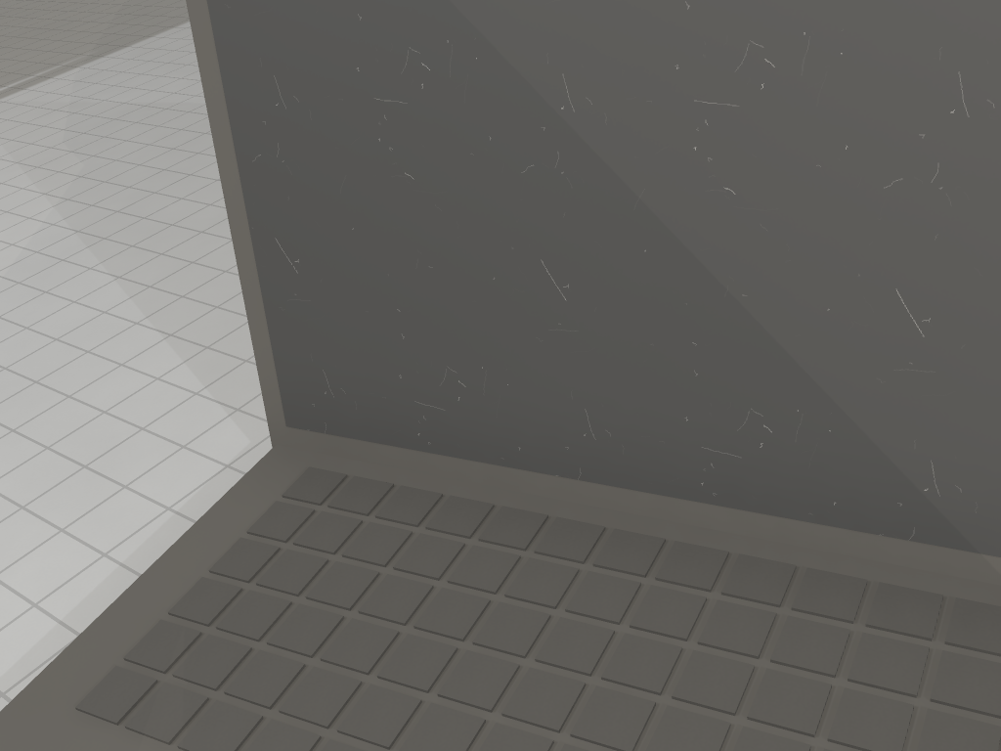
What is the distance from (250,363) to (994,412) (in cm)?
31.0

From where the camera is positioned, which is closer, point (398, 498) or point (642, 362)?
point (642, 362)

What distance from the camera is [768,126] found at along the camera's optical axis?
27.2 cm

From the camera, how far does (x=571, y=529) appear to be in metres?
0.336

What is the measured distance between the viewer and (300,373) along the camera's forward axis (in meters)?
0.383

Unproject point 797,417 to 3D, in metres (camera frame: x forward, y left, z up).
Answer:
(0.299, -0.079, -0.011)

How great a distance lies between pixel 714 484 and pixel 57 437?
0.278m

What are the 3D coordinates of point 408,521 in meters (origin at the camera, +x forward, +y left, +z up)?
(0.352, 0.029, -0.046)

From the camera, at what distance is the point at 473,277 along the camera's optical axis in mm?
332

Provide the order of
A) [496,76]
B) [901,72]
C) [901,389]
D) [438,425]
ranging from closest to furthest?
[901,72] → [901,389] → [496,76] → [438,425]

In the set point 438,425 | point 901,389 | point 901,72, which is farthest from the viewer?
point 438,425

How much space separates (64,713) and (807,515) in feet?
0.693

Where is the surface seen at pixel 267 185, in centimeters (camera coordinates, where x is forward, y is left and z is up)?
(35.7, 7.4, 6.0)

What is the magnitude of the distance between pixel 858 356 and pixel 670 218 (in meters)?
0.059

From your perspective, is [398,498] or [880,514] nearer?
[880,514]

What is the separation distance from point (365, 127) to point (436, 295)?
54mm

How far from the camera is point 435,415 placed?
36.1 centimetres

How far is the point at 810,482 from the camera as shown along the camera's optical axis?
1.000 feet

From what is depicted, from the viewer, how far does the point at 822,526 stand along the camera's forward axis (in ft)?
1.014

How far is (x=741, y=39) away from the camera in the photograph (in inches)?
10.51

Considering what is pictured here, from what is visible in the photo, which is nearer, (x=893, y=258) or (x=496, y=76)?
(x=893, y=258)

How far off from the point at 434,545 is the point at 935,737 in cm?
15.0

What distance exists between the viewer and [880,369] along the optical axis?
0.283 meters
